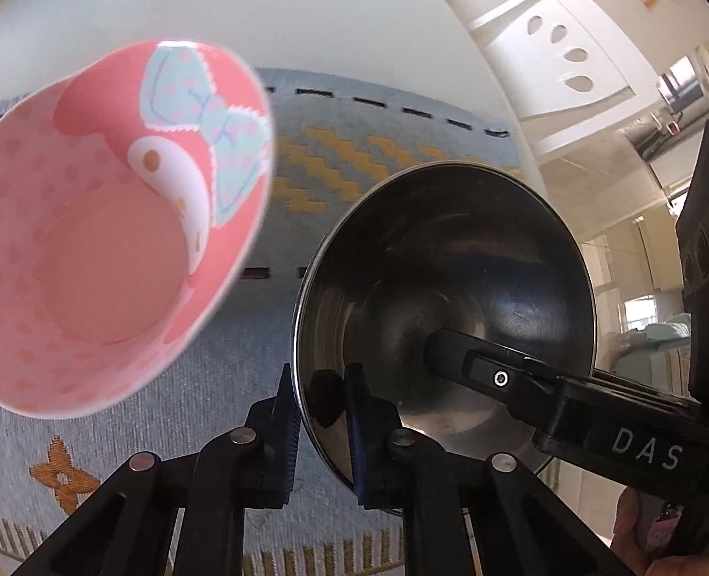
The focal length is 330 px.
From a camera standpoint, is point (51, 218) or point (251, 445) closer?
point (251, 445)

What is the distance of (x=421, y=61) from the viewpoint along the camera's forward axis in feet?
0.80

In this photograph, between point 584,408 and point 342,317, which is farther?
point 342,317

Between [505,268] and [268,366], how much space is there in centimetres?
11.3

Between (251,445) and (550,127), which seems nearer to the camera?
(251,445)

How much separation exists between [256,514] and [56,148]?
190mm

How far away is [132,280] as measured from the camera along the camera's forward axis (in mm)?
127

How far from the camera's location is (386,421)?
0.09 metres

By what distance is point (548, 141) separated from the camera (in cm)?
42.3

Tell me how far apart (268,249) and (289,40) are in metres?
0.18

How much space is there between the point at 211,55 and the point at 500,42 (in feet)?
2.14

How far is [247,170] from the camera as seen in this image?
91mm

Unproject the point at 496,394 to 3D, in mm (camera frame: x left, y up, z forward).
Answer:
(-49, -36, 101)

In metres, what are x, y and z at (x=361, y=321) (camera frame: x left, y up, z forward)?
(-0.003, -0.014, 0.136)

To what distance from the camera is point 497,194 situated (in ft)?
0.37

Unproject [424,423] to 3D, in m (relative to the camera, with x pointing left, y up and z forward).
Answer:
(-0.032, -0.060, 0.136)

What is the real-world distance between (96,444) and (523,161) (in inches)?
14.01

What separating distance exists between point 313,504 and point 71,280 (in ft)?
0.52

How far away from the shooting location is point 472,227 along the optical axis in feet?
0.42

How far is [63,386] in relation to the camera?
0.233 ft

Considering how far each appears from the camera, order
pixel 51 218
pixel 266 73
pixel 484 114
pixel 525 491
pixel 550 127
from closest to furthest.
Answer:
pixel 525 491
pixel 51 218
pixel 266 73
pixel 484 114
pixel 550 127

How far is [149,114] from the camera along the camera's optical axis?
10.4 centimetres

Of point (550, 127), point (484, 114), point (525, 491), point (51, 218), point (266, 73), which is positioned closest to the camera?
point (525, 491)
